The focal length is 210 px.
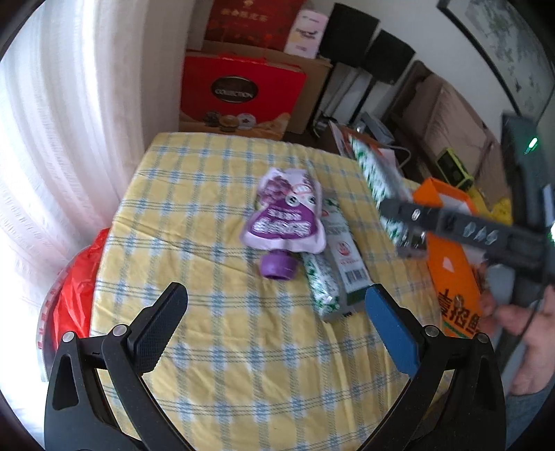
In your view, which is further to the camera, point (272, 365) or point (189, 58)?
point (189, 58)

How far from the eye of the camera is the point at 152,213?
0.625 ft

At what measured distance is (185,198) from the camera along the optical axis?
213mm

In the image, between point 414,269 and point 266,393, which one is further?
point 414,269

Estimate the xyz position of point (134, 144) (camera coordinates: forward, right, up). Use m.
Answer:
(0.226, -0.188, 0.105)

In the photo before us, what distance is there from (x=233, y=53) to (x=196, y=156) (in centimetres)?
38.5

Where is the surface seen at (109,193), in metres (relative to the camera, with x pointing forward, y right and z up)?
(0.257, -0.258, 0.047)

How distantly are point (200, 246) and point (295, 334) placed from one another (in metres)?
0.114

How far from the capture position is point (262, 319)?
6.44 inches

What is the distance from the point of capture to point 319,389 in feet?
0.448

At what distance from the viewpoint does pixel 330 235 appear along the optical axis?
21.1cm

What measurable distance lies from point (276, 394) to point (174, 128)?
477 millimetres

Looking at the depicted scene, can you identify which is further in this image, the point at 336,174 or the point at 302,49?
the point at 302,49

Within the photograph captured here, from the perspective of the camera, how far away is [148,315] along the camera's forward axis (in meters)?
0.070

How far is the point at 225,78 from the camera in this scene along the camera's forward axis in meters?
0.411

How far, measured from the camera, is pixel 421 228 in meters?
0.126

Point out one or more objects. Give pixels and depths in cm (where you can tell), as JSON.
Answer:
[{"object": "red bag", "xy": [76, 278]}, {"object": "purple spout pouch", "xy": [284, 219], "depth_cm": 20.1}, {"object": "red gift box", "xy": [243, 94], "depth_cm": 45.5}]

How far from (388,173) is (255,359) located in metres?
0.208
